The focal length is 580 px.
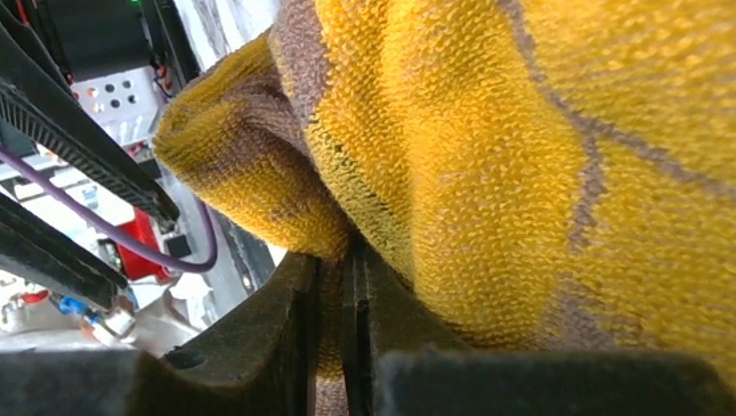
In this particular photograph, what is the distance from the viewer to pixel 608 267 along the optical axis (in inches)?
2.74

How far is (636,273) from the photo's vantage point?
6.7cm

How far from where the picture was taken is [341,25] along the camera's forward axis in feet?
0.289

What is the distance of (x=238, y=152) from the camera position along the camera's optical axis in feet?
0.396

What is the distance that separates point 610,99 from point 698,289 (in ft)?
0.073

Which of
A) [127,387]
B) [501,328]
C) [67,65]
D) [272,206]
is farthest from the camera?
[67,65]

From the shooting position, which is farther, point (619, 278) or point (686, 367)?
point (619, 278)

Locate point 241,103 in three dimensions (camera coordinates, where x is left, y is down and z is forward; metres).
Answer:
(0.027, -0.022, 0.121)

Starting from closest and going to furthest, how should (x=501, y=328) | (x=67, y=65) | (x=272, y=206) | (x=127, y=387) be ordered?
(x=127, y=387) < (x=501, y=328) < (x=272, y=206) < (x=67, y=65)

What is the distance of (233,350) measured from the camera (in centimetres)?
7.7

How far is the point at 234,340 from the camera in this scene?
80 mm

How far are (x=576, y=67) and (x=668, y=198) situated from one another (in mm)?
17

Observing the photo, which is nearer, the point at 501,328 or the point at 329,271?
the point at 501,328

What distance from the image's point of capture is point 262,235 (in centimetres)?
12.8

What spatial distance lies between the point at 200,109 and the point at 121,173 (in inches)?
0.95

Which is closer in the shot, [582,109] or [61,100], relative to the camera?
[582,109]

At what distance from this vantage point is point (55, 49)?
334mm

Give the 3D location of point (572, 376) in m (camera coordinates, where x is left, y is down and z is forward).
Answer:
(-0.012, 0.010, 0.034)

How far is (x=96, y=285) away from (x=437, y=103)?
2.82 inches

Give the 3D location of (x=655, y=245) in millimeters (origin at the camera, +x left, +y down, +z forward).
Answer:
(-32, 4, 64)

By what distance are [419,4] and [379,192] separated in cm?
3.6

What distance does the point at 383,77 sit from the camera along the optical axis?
0.290 feet
